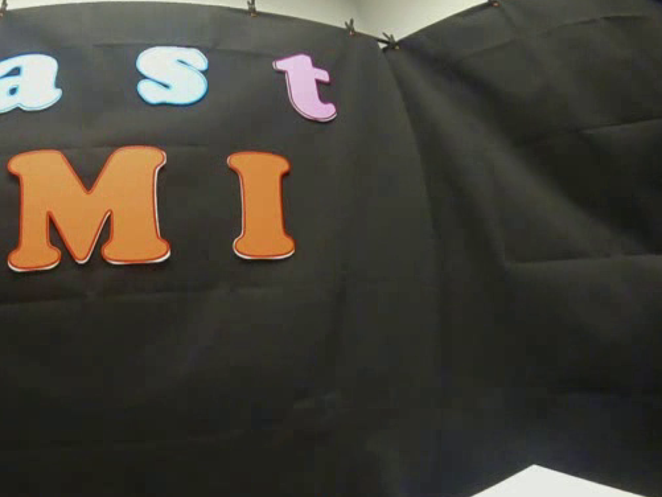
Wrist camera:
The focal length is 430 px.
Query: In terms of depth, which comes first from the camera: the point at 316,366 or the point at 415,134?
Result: the point at 316,366
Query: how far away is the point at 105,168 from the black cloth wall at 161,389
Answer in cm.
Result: 69.1cm
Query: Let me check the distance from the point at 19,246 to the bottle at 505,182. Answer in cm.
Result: no bottle in this image
